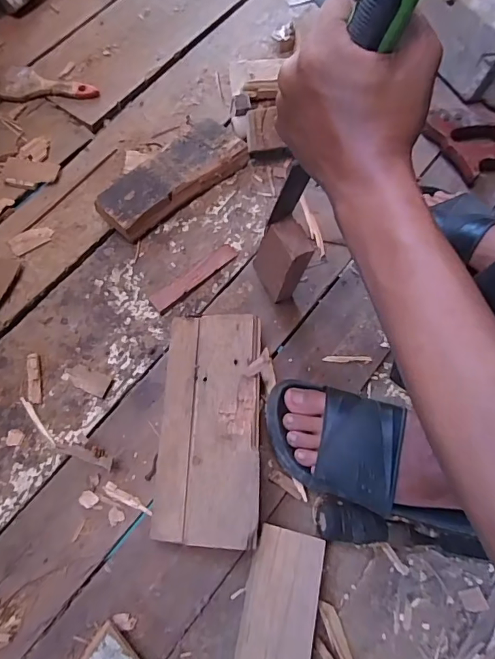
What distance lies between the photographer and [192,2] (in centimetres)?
76.0

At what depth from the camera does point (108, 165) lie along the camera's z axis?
631 mm

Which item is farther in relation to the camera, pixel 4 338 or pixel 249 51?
pixel 249 51

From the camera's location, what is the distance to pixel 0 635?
428mm

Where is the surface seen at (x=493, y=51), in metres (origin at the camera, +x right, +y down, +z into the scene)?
(0.329, -0.387, 0.640)

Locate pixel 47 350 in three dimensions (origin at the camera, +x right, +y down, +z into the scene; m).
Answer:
(-0.257, 0.025, 0.530)

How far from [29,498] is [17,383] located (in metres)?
0.134

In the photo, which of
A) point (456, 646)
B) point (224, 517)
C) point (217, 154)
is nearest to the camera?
point (224, 517)

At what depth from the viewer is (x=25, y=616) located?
438 mm

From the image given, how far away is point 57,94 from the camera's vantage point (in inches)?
26.01

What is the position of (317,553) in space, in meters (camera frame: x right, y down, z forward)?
(0.065, 0.228, 0.480)

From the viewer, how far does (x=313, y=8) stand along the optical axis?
30.05 inches

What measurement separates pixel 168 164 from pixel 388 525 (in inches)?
20.36

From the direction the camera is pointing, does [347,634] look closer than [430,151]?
Yes

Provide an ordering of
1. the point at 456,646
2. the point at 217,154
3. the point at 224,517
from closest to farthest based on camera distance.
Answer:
the point at 224,517
the point at 456,646
the point at 217,154

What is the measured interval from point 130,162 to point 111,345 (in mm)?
280

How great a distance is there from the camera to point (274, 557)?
46.8 cm

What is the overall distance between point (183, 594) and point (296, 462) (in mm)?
178

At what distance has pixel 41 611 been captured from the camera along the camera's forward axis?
44.2 centimetres

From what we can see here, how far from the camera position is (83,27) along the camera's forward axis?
720 mm

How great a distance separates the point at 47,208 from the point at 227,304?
29.9 centimetres

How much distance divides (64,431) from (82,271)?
0.695 feet

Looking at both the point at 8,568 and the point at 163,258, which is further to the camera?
the point at 163,258
